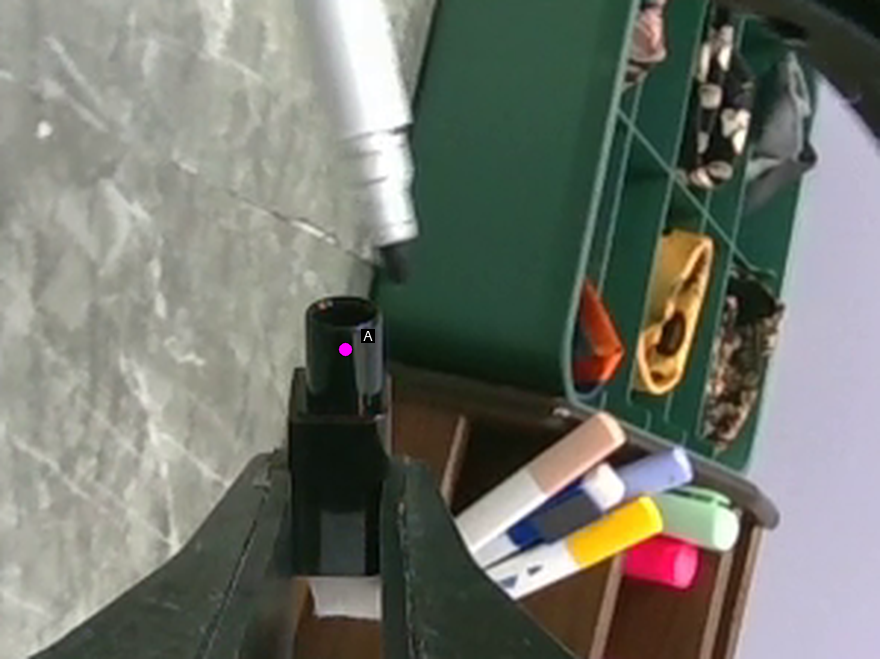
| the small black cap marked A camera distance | 13 centimeters |
